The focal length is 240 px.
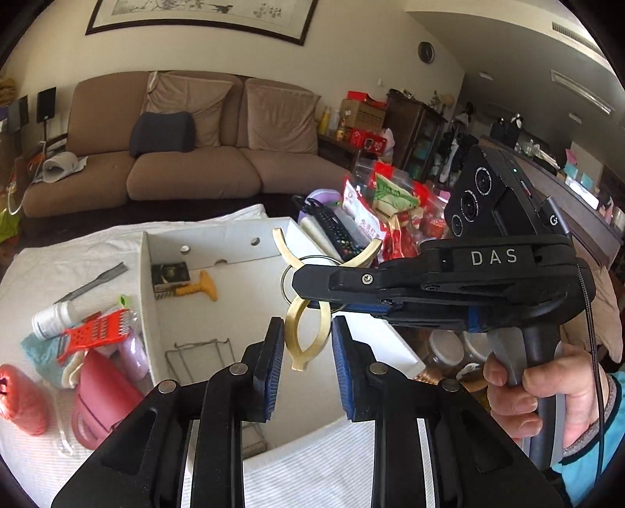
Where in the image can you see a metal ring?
[282, 285]

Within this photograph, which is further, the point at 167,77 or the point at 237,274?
the point at 167,77

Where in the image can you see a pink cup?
(102, 395)

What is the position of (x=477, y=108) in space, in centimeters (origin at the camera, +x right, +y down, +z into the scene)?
(259.8, -229.8, 242.5)

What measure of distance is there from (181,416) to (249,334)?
325 mm

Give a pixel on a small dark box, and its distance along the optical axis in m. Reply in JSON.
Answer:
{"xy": [170, 276], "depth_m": 0.382}

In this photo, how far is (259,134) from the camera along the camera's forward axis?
1.349m

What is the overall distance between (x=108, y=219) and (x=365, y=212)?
1.013 metres

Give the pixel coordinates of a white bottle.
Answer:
(53,319)

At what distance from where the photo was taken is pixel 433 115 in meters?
1.926

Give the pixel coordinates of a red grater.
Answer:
(98,332)

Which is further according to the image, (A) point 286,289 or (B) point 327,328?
(A) point 286,289

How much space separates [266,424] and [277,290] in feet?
0.867

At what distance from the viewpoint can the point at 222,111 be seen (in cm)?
121.5

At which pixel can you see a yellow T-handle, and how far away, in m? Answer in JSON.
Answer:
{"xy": [199, 289], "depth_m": 0.408}

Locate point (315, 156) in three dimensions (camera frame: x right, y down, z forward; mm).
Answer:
(58, -705, 1540)

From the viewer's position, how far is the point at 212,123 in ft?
3.853

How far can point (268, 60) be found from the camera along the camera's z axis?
129.9 cm

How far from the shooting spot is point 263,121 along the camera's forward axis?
4.344ft

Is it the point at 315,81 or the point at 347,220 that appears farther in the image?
the point at 315,81

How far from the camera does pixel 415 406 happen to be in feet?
0.204

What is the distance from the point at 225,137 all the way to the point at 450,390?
158.1 cm

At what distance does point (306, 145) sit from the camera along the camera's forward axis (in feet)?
4.992
